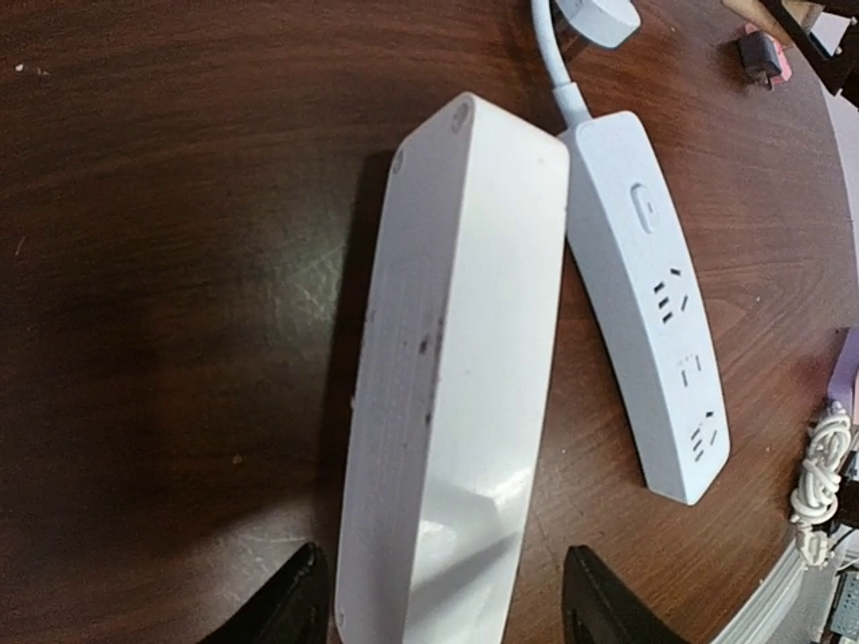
Query: Does the extended centerline of the gripper come within 5cm of the white power strip socket near (624, 235)?
Result: no
Query: tcp to the white power strip socket near (624, 235) along the approach axis, how far
Result: 8.8cm.
